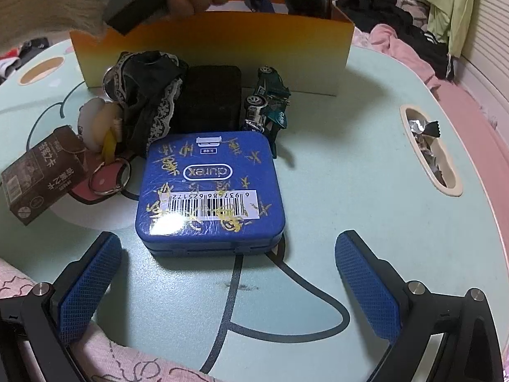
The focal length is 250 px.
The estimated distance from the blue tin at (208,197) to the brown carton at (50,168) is 10 cm.
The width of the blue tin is 6 cm.
